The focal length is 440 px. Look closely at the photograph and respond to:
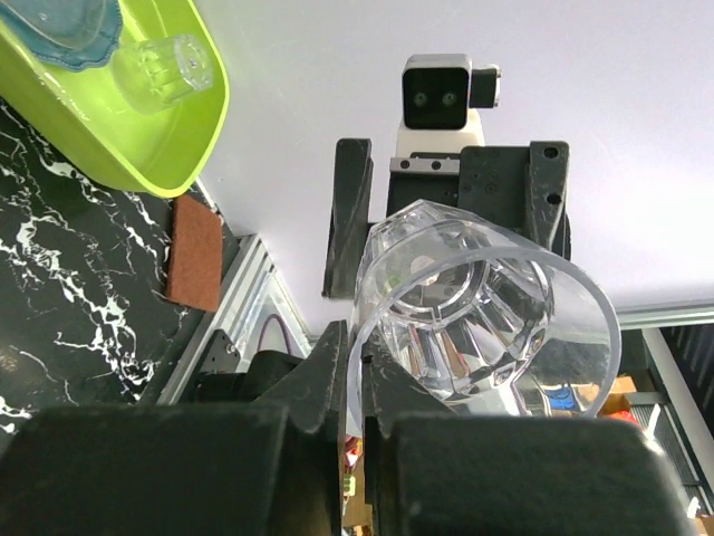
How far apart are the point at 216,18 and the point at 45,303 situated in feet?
1.365

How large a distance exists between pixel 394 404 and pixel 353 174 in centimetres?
20.0

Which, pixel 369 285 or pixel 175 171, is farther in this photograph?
pixel 175 171

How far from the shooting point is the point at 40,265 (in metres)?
0.401

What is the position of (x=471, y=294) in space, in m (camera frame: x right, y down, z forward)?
(0.045, 0.009, 0.175)

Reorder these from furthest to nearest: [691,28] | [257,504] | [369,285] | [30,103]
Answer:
[691,28] > [30,103] > [369,285] > [257,504]

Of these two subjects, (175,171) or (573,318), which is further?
(175,171)

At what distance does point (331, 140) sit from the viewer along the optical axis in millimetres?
666

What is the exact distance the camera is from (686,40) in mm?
511

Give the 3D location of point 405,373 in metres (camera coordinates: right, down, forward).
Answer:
(0.010, 0.022, 0.095)

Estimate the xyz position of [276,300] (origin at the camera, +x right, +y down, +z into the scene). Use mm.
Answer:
(-158, 55, 832)

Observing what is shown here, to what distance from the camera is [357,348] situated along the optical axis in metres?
0.113

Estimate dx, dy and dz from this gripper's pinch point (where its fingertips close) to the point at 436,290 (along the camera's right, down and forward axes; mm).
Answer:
(34, -12, 29)

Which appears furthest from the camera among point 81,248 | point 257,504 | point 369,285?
point 81,248

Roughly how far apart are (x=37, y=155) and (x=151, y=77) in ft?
0.552

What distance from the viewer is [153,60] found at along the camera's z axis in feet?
1.655

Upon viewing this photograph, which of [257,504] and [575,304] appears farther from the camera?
[575,304]

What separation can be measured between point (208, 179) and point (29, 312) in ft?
1.310

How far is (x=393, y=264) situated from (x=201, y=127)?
52.5 cm

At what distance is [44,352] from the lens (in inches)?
15.51

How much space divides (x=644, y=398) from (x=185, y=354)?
4440 millimetres

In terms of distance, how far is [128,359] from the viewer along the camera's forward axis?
48.5 centimetres

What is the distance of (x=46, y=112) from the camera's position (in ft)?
1.237

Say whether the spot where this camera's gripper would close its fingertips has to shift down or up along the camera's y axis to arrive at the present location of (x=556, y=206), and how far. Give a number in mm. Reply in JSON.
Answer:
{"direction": "up", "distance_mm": 54}

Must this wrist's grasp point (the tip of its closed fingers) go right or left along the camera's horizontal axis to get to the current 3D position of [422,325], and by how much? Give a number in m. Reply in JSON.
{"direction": "right", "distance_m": 0.028}

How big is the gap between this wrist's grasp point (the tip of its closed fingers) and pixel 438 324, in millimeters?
45

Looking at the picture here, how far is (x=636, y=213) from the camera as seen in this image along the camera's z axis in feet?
2.196
